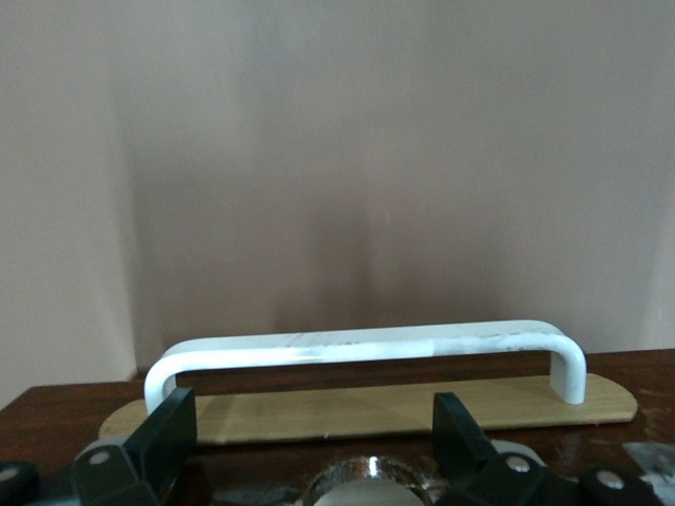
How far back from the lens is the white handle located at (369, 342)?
6.0 in
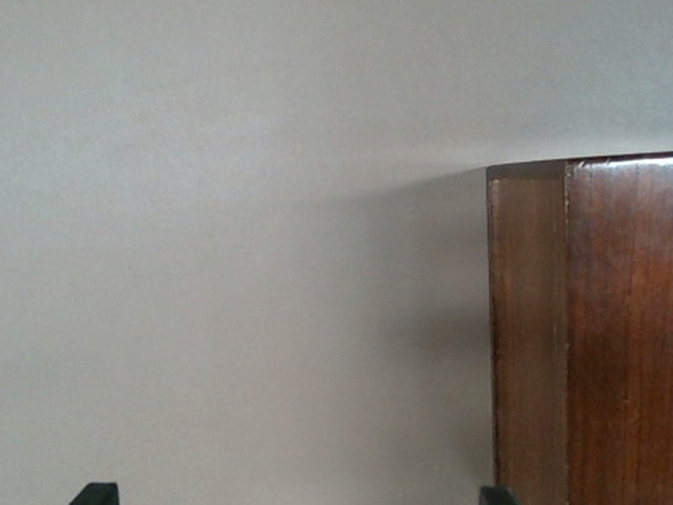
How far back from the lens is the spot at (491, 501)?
5.5 in
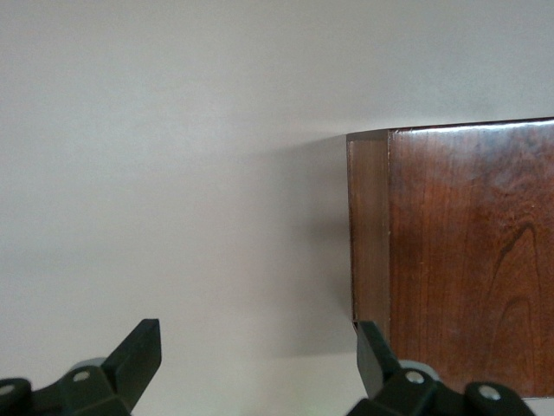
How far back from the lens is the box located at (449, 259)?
15.0 in
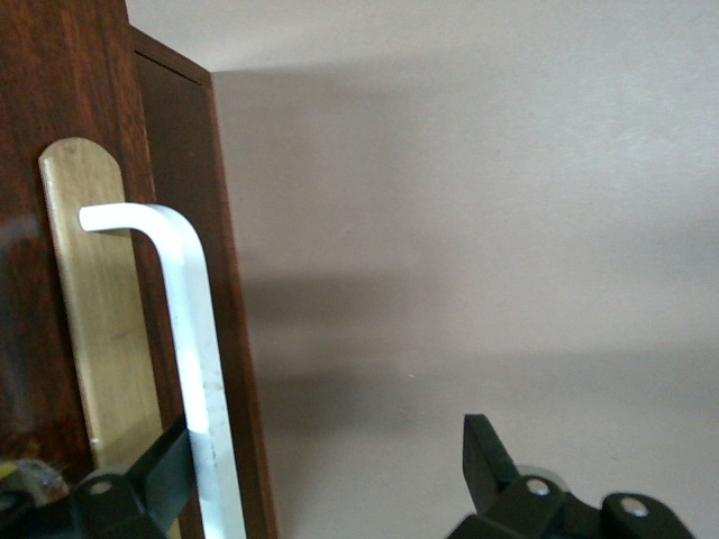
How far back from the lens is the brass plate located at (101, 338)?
5.4 in
